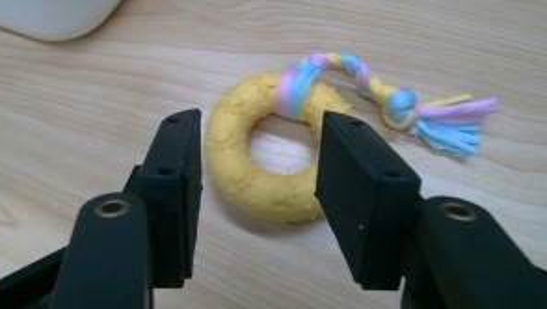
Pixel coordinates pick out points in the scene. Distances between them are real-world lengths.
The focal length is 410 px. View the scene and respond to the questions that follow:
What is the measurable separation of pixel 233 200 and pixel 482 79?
0.143 metres

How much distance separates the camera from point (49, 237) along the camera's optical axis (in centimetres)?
16.8

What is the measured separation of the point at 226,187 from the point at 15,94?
125 millimetres

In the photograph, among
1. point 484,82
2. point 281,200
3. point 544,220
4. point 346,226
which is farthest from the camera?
point 484,82

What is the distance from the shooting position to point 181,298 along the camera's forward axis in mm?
163

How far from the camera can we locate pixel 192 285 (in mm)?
165

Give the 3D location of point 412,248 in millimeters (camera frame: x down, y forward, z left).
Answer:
(17, 77, -25)

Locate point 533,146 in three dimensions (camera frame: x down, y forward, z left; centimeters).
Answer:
(-0.4, 20.0, -11.9)

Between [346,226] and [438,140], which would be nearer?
[346,226]

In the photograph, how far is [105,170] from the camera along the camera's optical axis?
7.14 inches

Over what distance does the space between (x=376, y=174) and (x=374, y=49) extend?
6.20 inches

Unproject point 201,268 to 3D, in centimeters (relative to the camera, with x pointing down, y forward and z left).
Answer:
(4.7, 16.8, 3.0)

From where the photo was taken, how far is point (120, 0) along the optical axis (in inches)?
8.26

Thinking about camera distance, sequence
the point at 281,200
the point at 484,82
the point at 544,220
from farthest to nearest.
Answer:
1. the point at 484,82
2. the point at 544,220
3. the point at 281,200

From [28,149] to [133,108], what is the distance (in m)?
0.053

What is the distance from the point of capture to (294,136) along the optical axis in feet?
0.635

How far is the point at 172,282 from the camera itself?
0.257ft

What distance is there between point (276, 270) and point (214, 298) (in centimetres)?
2.7

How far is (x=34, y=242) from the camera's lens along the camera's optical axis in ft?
0.546

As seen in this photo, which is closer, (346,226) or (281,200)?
(346,226)

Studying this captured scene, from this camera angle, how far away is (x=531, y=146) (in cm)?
20.0

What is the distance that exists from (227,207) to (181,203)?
0.104 metres

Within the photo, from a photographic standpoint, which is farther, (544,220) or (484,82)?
(484,82)
